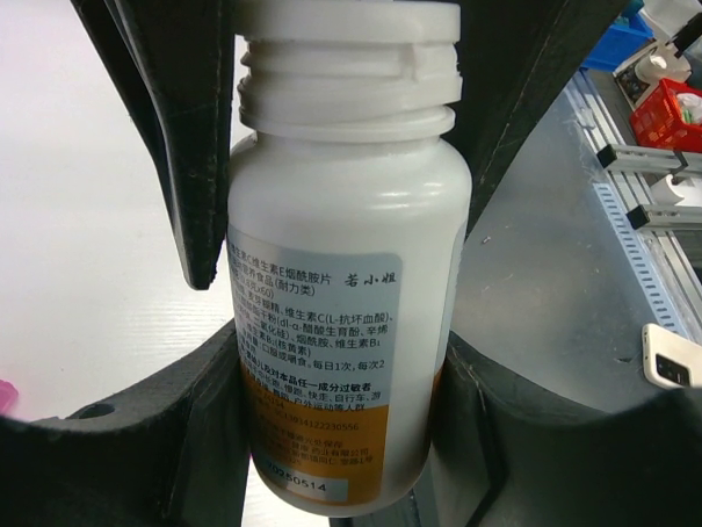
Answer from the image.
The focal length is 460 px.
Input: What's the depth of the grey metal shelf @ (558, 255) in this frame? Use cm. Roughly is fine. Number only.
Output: 60
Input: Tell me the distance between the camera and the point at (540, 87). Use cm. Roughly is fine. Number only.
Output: 9
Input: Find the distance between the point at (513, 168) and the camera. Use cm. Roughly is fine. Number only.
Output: 65
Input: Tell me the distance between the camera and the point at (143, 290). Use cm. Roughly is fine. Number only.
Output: 40
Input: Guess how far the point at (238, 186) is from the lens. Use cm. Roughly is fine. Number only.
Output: 8
